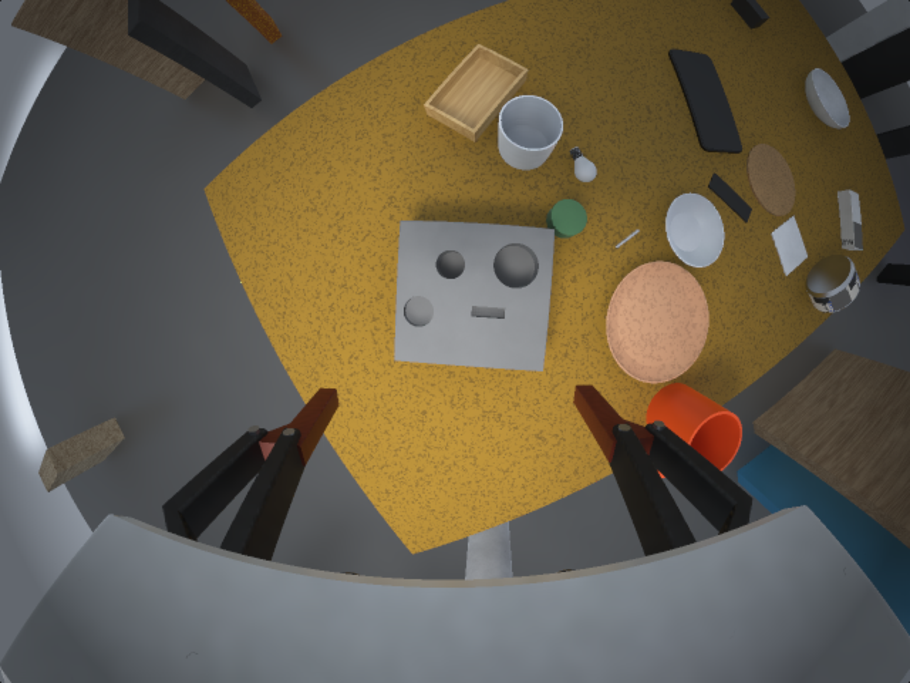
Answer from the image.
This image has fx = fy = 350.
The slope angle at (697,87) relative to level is 0°.
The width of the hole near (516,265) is 4 centimeters.
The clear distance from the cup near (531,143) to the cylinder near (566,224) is 4 centimeters.
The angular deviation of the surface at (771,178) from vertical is 90°.
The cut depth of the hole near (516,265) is 3 centimeters.
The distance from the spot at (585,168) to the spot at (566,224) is 6 centimeters.
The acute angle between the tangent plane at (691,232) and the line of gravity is 90°.
